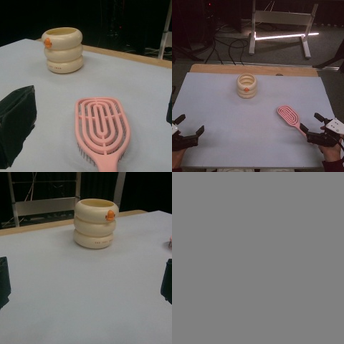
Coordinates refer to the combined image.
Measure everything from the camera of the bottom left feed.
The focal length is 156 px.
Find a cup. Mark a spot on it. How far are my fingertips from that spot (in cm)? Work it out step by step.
Where the fingertips would meet: at (84, 268), depth ≈ 11.4 cm
Cup: at (95, 223), depth ≈ 34.1 cm
Forward = object depth − fingertip depth = 34.1 − 11.4 = 22.7 cm
Right of the fingertips ≈ 4.4 cm
Down from the fingertips ≈ -8.2 cm
Distance = √(forward² + right² + down²) = √(22.7² + 4.4² + (-8.2)²) = 24.5 cm
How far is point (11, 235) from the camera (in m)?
0.428
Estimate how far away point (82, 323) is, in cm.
20.8
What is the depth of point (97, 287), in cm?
26.8
